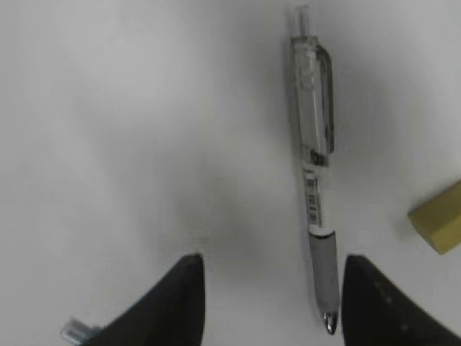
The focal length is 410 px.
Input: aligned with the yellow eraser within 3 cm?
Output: no
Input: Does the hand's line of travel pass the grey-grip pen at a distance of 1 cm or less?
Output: no
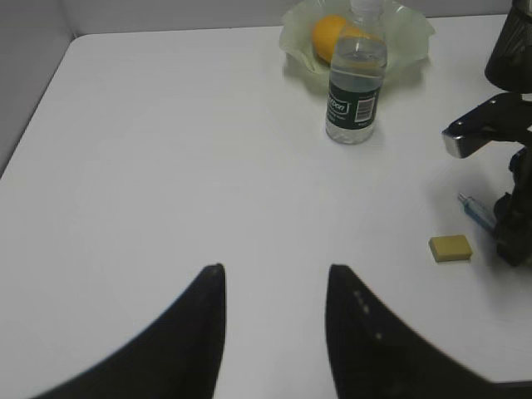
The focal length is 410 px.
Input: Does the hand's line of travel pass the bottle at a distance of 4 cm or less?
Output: no
